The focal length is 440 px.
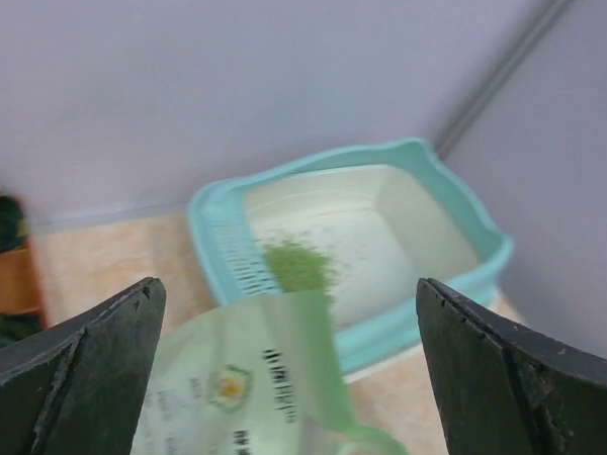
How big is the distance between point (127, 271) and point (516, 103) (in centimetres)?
76.2

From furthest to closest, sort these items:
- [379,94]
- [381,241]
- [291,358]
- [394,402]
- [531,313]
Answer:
[531,313]
[381,241]
[379,94]
[394,402]
[291,358]

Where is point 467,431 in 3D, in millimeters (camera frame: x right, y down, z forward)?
(40, 50, 107)

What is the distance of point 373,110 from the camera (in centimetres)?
78.8

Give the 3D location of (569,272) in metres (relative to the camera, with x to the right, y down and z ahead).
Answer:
(0.496, 0.084, 0.828)

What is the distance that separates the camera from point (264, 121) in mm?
677

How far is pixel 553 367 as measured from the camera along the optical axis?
0.08 m

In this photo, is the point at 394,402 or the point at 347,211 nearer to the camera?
the point at 394,402

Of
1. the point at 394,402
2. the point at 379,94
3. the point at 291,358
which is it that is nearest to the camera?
the point at 291,358

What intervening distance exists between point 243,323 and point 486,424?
0.29 metres

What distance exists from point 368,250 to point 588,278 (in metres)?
0.40

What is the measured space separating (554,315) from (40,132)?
3.036ft

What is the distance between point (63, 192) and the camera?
599 mm

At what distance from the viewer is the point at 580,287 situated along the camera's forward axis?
2.679ft

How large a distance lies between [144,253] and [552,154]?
2.417 feet

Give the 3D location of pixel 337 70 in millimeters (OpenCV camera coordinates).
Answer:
(50, -236, 660)

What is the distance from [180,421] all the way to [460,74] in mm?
753

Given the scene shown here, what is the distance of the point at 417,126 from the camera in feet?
2.97

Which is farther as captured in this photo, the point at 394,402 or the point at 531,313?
the point at 531,313

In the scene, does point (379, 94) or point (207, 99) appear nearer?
point (207, 99)

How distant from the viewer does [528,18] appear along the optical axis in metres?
0.78

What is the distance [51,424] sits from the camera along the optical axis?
7.7 cm

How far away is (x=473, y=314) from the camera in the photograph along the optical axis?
110 mm
